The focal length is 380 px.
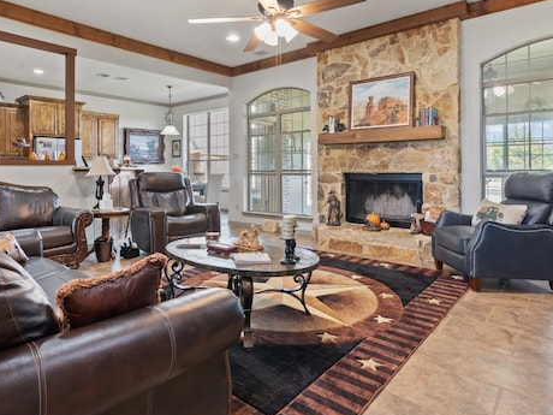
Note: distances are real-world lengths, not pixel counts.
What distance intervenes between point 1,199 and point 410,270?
4.32m

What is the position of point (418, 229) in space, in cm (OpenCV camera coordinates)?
(176, 26, 495)

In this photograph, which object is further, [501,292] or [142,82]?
[142,82]

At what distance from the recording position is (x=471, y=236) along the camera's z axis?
11.6 ft

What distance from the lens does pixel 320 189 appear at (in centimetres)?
604

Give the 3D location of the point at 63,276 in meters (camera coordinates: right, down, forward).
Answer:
(-1.30, 0.42, 2.25)

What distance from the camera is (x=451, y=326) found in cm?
269

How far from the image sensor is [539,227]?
11.1ft

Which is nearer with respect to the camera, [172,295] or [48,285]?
[48,285]

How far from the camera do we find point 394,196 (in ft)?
18.0

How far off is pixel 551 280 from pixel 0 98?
8.44m

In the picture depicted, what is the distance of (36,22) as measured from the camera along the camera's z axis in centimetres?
418

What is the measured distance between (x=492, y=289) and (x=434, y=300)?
2.29ft

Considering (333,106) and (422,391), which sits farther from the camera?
(333,106)

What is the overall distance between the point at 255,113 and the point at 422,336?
5.31 metres

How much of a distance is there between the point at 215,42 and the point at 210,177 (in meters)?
2.52

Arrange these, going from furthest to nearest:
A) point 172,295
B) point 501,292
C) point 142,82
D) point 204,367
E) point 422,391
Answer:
point 142,82 > point 501,292 > point 172,295 > point 422,391 > point 204,367

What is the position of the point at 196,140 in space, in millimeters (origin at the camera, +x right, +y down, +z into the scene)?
(-2080, -1749, 9637)

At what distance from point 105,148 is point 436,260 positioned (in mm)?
7120

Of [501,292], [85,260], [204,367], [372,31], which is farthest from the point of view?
[372,31]

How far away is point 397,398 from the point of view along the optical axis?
6.06ft

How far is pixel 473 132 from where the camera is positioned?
4.77 metres

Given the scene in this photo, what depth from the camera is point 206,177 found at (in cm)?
959
